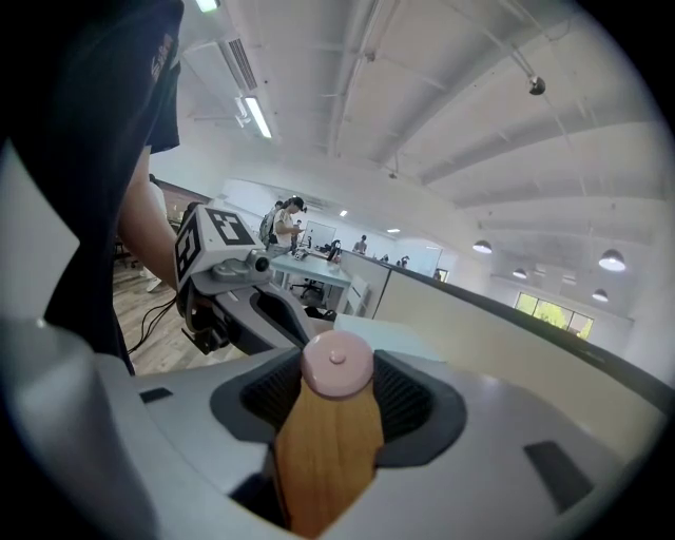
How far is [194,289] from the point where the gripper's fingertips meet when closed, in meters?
0.13

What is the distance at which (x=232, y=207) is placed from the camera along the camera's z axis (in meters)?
4.19

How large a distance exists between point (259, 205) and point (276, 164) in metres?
1.33

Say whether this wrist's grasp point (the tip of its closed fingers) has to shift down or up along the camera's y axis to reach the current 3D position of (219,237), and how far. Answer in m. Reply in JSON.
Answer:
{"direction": "up", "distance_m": 0.084}

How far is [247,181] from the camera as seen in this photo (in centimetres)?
370.7

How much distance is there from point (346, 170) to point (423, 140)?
1.99m

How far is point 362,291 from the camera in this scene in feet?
3.67

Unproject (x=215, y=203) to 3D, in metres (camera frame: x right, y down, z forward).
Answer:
(-3.464, -1.884, 3.555)

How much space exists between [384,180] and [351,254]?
10.311 ft

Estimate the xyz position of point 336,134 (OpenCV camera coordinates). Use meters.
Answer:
(-0.068, -2.889, 2.757)

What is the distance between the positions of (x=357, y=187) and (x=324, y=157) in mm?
1168

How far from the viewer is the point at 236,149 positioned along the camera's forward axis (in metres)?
3.31

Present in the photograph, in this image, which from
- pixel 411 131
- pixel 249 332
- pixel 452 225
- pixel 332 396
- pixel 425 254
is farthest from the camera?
pixel 425 254

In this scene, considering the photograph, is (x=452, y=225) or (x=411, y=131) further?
(x=452, y=225)

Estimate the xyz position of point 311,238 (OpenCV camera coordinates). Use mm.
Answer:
(-868, -967, 4727)

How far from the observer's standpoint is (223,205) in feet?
12.64

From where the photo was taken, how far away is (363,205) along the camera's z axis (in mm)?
4009

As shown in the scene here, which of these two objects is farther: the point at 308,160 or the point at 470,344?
the point at 308,160

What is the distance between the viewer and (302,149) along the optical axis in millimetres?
3506

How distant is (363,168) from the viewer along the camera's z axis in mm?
3748

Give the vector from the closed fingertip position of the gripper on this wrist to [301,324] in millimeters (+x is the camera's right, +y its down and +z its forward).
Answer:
(-33, 2, 48)

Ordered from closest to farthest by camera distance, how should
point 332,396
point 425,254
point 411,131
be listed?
point 332,396
point 411,131
point 425,254

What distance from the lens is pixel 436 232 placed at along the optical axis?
4.34 meters

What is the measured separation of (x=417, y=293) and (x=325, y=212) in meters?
4.51

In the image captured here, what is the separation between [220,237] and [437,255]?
598.6 cm

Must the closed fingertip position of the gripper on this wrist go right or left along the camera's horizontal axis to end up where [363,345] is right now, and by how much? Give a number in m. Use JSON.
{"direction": "right", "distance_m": 0.023}

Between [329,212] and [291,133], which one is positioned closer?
[291,133]
